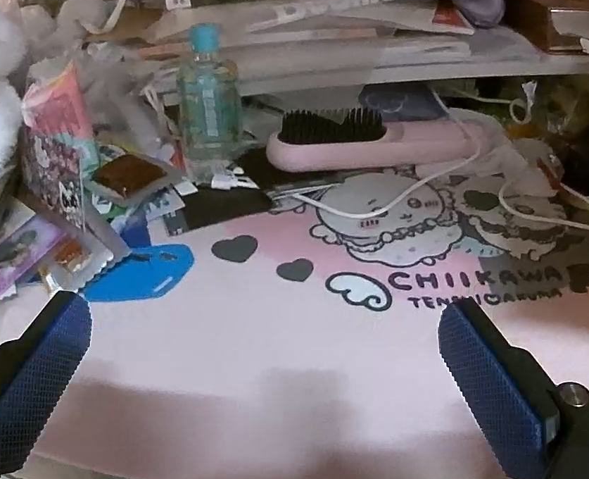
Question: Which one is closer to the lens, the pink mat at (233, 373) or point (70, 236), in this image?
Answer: The pink mat at (233, 373), it seems.

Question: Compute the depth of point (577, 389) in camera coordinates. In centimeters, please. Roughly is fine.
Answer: Its depth is about 7 cm.

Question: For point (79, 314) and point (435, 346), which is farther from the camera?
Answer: I think point (435, 346).

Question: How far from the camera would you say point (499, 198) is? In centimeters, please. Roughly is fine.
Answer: 31 cm, roughly.

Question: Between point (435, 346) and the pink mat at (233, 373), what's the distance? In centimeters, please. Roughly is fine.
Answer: My estimate is 11 cm.

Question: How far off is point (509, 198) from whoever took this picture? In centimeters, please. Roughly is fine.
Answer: Point (509, 198) sits about 32 cm away.

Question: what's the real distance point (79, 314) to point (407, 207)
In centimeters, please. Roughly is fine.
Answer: 26 cm or so.

